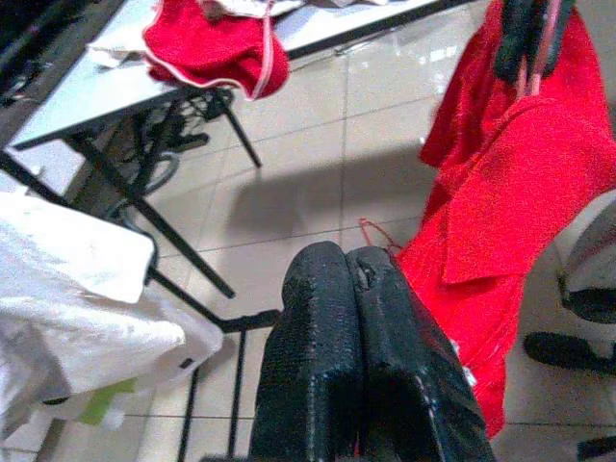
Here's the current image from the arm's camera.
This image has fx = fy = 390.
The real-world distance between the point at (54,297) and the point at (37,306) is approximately 6 cm.
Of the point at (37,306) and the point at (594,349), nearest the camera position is the point at (37,306).
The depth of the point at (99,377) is 60 cm.
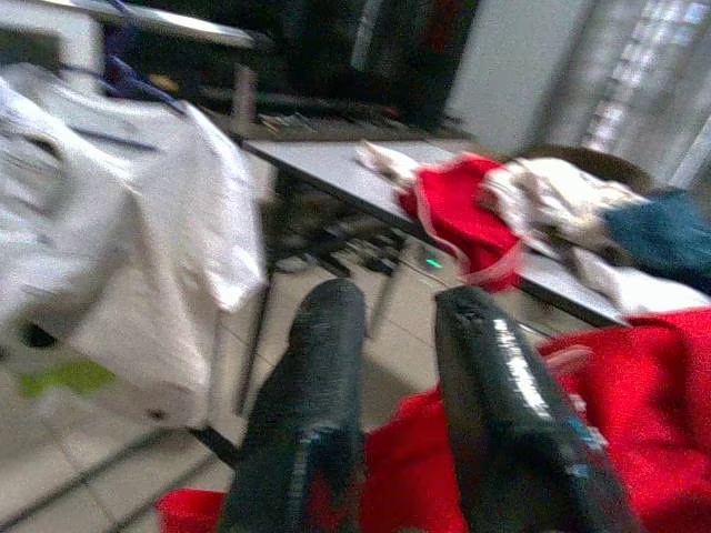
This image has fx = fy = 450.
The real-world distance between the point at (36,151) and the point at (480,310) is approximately 52 cm.
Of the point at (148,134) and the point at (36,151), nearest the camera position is the point at (36,151).
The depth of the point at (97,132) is 58 cm.
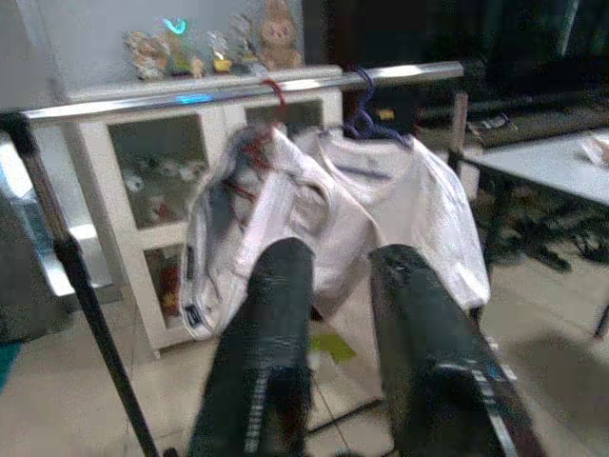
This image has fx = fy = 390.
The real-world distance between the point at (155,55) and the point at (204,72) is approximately 15 cm.
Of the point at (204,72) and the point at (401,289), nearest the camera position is the point at (401,289).
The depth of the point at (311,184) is 55 cm.
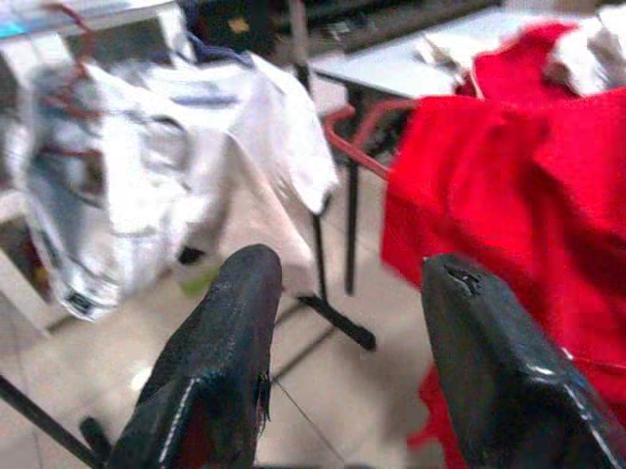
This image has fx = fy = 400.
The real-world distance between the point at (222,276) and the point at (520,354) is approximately 6 cm.
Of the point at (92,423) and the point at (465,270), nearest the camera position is the point at (465,270).
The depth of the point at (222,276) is 8 cm.
